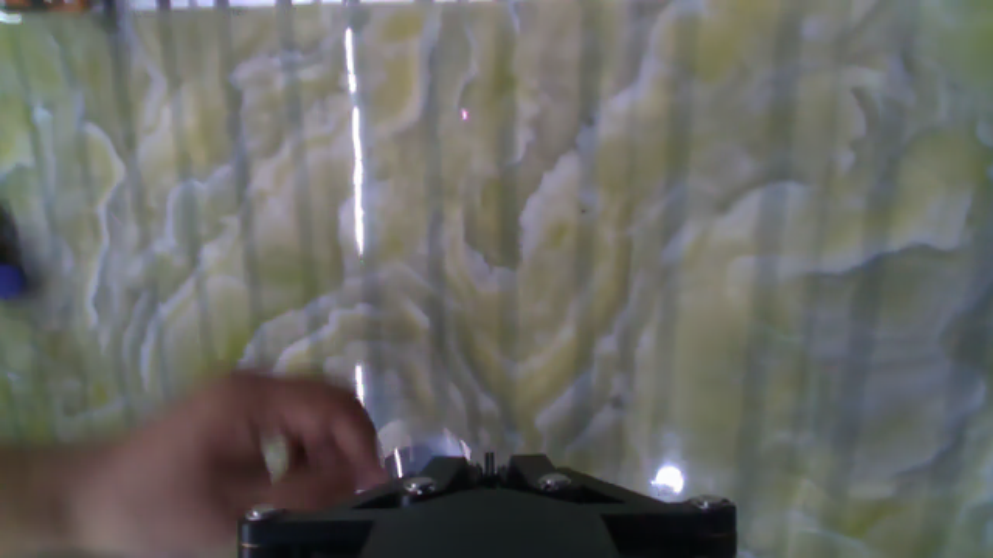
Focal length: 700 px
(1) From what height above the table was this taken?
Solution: About 31.3 centimeters
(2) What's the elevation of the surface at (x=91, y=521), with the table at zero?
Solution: About 16.3 centimeters
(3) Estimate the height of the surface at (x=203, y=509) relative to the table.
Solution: About 14.7 centimeters
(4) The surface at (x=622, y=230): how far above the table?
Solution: About 0.0 centimeters
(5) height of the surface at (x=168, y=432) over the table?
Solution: About 14.2 centimeters
